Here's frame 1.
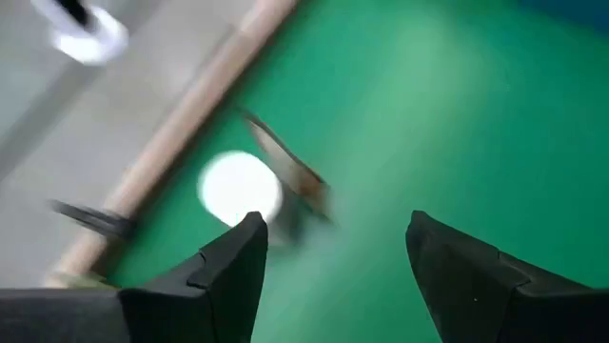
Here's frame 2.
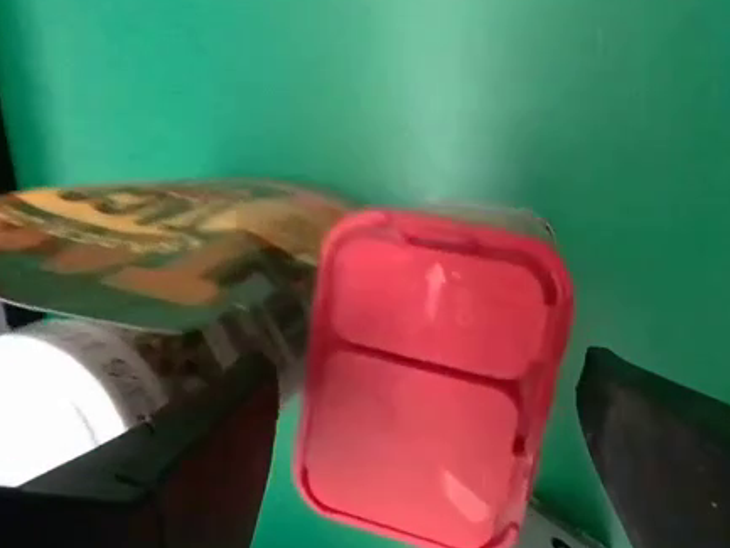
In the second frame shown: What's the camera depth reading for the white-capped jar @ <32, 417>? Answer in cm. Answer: 8.9 cm
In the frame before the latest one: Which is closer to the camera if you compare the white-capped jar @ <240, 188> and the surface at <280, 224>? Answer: the white-capped jar @ <240, 188>
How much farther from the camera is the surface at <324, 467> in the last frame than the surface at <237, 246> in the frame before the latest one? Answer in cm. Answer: 3.3 cm
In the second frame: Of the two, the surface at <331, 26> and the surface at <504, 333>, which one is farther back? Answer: the surface at <331, 26>
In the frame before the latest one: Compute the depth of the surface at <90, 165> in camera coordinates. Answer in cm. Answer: 126.2 cm
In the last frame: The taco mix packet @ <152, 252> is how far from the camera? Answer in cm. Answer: 9.3 cm
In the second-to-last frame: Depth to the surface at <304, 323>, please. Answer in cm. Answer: 26.6 cm
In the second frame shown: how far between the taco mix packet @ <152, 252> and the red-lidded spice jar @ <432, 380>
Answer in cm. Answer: 5.4 cm
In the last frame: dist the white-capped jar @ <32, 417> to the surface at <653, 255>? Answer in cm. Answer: 16.2 cm
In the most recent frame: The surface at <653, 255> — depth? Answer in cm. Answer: 16.2 cm
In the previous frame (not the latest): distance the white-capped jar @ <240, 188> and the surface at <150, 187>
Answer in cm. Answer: 16.2 cm
